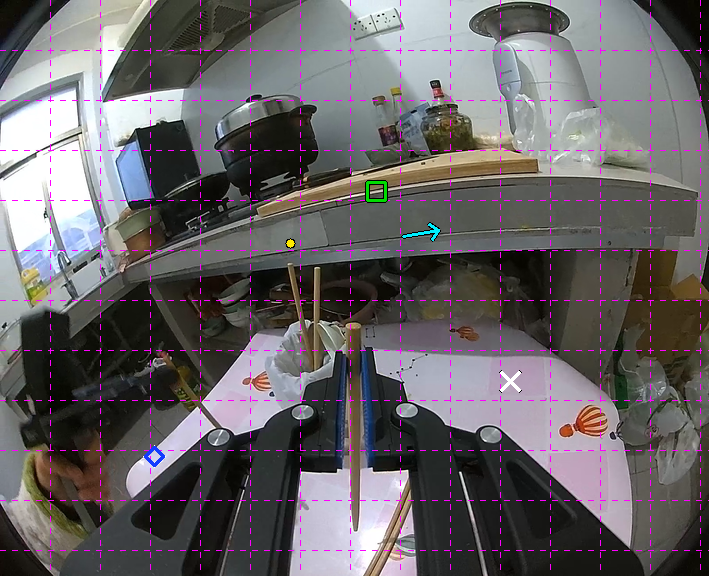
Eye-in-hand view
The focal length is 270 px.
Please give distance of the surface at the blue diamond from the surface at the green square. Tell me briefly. Looks like 640 mm.
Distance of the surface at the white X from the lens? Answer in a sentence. I'd say 365 mm.
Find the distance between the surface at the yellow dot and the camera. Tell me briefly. Looks like 445 mm.
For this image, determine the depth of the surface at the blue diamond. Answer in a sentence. The surface at the blue diamond sits about 369 mm away.
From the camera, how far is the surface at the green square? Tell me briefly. Roughly 347 mm.
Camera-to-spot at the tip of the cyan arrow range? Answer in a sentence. Its depth is about 332 mm.
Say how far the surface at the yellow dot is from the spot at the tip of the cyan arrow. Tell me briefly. Estimated: 243 mm.
